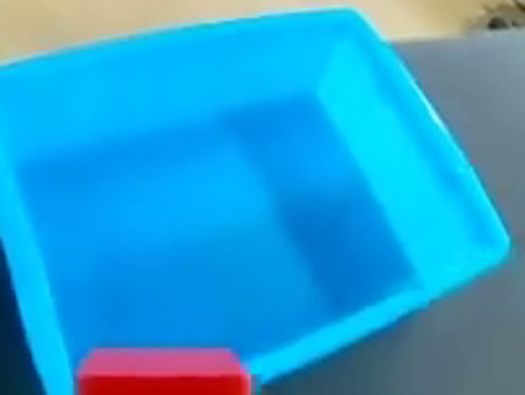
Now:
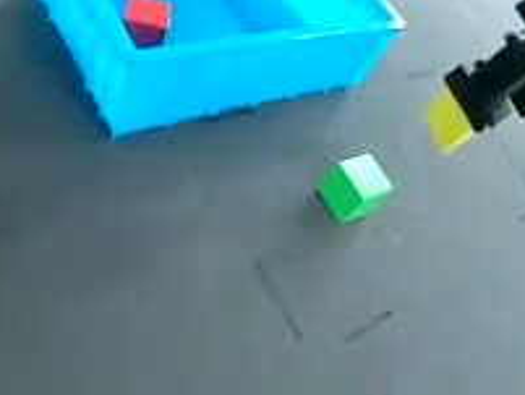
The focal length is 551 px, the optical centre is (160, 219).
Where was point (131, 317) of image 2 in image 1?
out of view
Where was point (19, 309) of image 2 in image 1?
out of view
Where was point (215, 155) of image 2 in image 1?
out of view
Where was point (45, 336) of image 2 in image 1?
out of view
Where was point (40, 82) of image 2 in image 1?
out of view
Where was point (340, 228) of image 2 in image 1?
out of view
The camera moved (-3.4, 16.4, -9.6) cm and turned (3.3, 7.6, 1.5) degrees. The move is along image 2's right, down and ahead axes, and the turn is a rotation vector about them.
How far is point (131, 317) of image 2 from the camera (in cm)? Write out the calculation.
In image 1: out of view, so can't triangulate
Depth ≈ 27.4 cm
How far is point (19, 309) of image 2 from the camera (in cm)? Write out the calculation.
In image 1: out of view, so can't triangulate
Depth ≈ 26.3 cm
